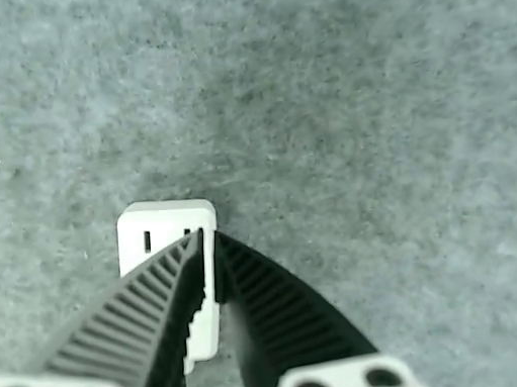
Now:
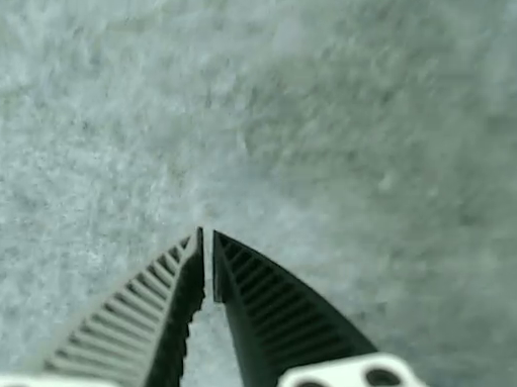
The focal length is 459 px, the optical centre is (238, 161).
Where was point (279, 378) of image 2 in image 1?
on the gripper
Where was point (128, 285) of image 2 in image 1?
on the gripper
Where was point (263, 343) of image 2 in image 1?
on the gripper
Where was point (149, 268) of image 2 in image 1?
on the gripper
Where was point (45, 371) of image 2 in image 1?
on the gripper
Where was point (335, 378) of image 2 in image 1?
on the gripper
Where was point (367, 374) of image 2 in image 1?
on the gripper
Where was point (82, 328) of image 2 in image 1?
on the gripper
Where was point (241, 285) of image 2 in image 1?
on the gripper
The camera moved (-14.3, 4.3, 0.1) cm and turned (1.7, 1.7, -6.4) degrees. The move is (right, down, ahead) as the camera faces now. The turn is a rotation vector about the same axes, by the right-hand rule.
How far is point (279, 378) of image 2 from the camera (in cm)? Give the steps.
In image 1: it moves with the camera, so can't triangulate
Depth by eye: about 7.6 cm
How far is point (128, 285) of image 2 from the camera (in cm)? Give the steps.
In image 1: it moves with the camera, so can't triangulate
Depth by eye: about 9.8 cm
